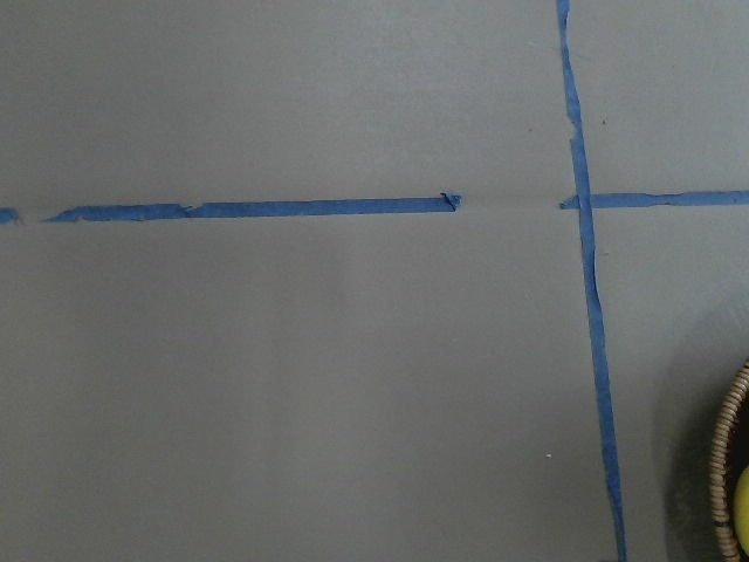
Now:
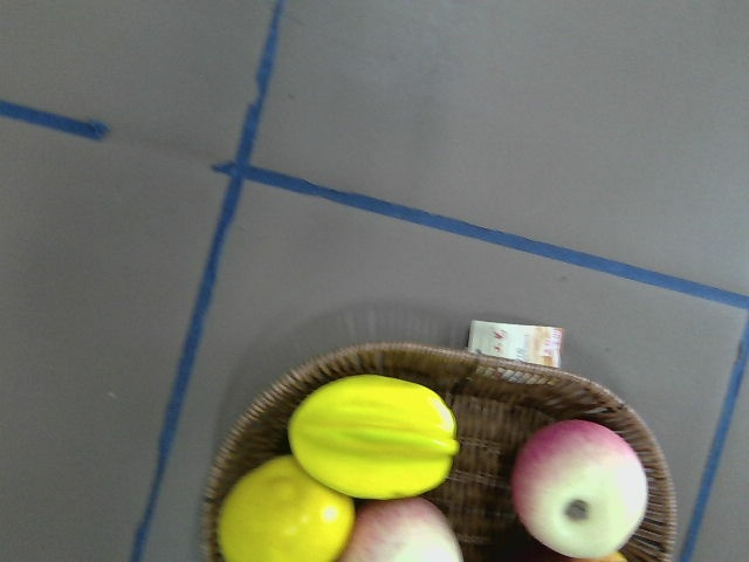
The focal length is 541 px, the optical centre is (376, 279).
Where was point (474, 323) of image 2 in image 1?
out of view
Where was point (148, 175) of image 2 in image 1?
[508, 230]
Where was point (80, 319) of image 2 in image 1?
[493, 388]
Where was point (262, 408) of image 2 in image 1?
[733, 409]
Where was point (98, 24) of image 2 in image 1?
[423, 110]
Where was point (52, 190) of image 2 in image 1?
[430, 270]
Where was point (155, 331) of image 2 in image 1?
[565, 379]
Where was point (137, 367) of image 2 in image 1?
[561, 420]
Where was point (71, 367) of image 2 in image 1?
[501, 440]
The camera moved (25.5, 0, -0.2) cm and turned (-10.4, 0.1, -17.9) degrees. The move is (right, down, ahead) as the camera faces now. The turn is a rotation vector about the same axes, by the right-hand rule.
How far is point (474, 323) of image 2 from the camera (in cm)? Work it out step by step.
Match in image 1: out of view, so can't triangulate
Depth ≈ 38.7 cm
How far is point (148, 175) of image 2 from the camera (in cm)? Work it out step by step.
Match in image 1: (508, 230)
Lens distortion: small
Corrected for the turn = (508, 230) rotated by (10.4, -0.1, 17.9) degrees = (535, 175)
Parallax in x = 535 − 148 = 387 px
Pixels from centre = 535 − 376 = 159 px
Depth = (focal length × move right − pixels from centre × move ahead) ÷ parallax = (541 × 25.5 − 159 × (-0.2)) ÷ 387 = (13795.5 − (-31.8)) ÷ 387 = 13827.3 ÷ 387 = 35.7 cm
